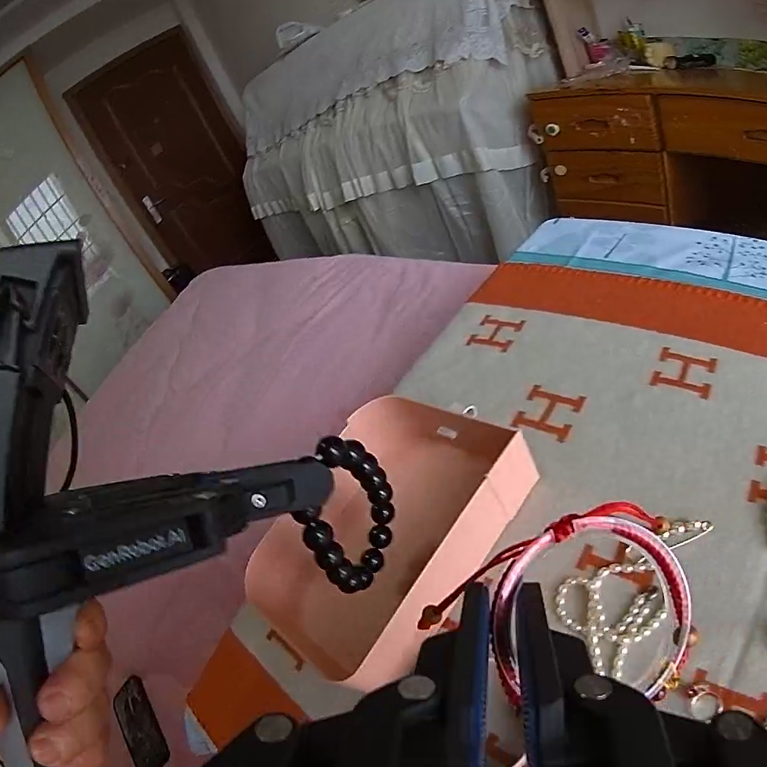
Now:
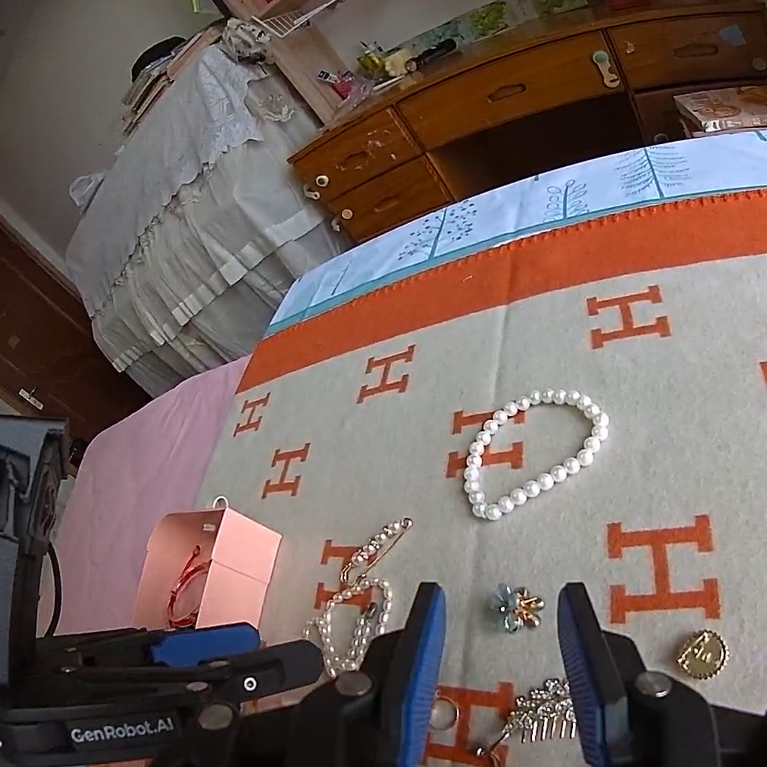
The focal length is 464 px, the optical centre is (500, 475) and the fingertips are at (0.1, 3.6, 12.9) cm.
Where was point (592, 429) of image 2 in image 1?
out of view
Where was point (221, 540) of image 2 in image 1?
[501, 460]
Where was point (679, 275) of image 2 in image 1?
out of view
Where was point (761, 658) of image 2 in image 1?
out of view
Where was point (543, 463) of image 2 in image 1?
out of view
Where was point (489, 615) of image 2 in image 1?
out of view
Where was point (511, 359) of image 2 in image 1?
out of view
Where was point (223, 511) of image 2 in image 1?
[501, 429]
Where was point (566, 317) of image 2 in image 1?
out of view
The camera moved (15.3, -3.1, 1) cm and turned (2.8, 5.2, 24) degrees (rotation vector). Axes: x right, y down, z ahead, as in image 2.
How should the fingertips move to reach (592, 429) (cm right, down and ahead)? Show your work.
Same point in image 1: out of view, so can't triangulate
Depth: about 22.3 cm
Right of the camera = (x - centre x) * depth / focal length = (592 - 500) * 22.3 / 464 = 4.4 cm
Down from the camera = (y - centre y) * depth / focal length = (429 - 475) * 22.3 / 464 = -2.2 cm
Offset = (right, down, depth) - fingertips = (4.4, -2.2, 22.3) - (0.1, 3.6, 12.9) = (4.3, -5.8, 9.4) cm
Between the fingers? no
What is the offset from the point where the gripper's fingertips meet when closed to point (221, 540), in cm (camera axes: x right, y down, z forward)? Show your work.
Same point in image 1: (501, 460)
Lens distortion: too large to triangulate
Depth: about 25.2 cm
Right of the camera: about -17.6 cm
Down from the camera: about 4.1 cm
Offset = (right, down, depth) - fingertips = (-17.6, 4.1, 25.2) - (0.1, 3.6, 12.9) = (-17.7, 0.5, 12.3) cm
Between the fingers? no
